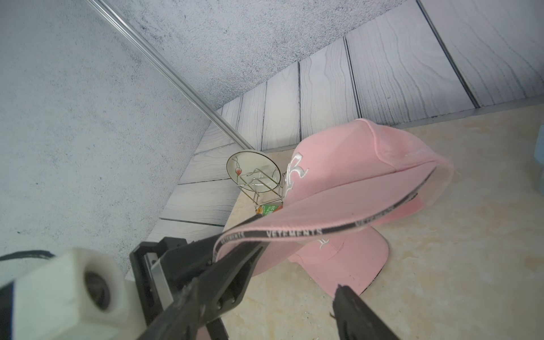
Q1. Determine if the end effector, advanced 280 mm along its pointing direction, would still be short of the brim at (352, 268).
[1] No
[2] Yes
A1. [1] No

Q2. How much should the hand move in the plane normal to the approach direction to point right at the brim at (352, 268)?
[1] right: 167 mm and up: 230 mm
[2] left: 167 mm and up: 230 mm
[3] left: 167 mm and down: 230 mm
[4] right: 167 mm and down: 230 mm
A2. [4] right: 167 mm and down: 230 mm

